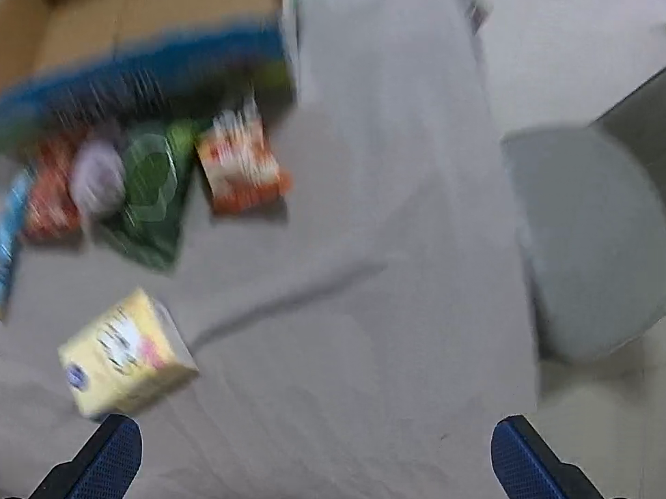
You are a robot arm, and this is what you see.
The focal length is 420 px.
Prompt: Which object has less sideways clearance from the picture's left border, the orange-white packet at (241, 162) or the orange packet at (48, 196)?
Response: the orange packet

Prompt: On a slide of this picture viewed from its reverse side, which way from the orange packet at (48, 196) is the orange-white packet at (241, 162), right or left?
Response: left

